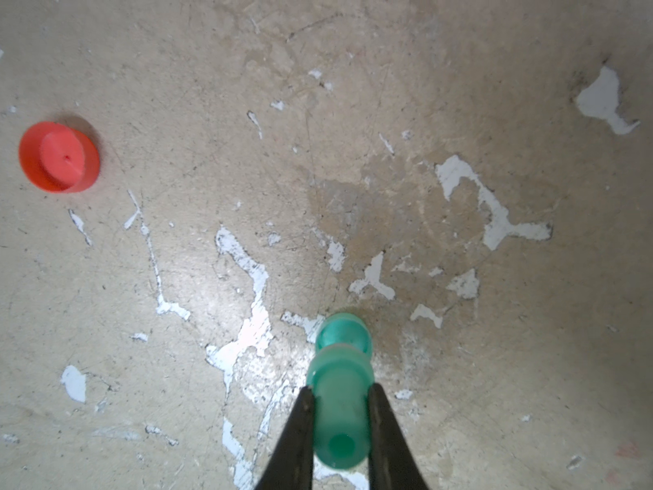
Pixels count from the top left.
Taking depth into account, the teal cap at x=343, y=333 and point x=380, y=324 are 2.0 centimetres apart.
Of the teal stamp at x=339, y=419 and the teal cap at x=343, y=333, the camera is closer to the teal stamp.
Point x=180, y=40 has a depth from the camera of 11.6 centimetres.
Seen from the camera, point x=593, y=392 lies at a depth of 13.5 centimetres.
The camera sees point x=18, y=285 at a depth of 13.1 centimetres.
